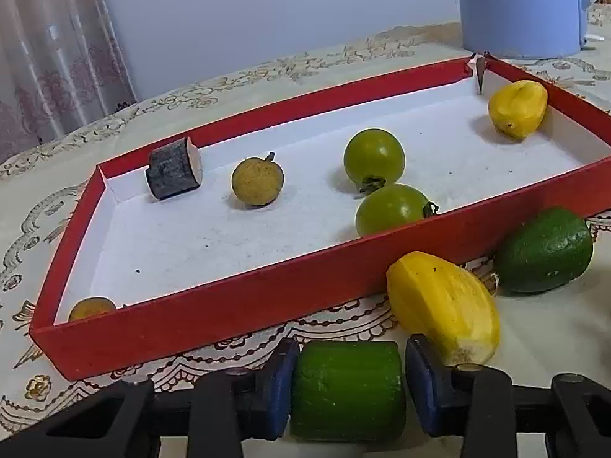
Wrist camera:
Rotating the picture 90 degrees counterclockwise, which would sit farther left, the yellow fruit at (437,300) or the cut green fruit at (347,395)?
The yellow fruit
Which is horizontally closer to the image's left edge, the yellow fruit at (437,300) or the tan round fruit at (258,180)?
The tan round fruit
For a person facing the camera, which one is on their right, the tan round fruit at (258,180) or the yellow fruit at (437,300)?
The tan round fruit
Does `assert z(the tan round fruit at (258,180)) <= z(the yellow fruit at (437,300))` pass, with z the distance along the camera's optical axis?
No
Would it be correct to say the yellow fruit at (437,300) sits farther from the lens than the tan round fruit at (258,180)?
No
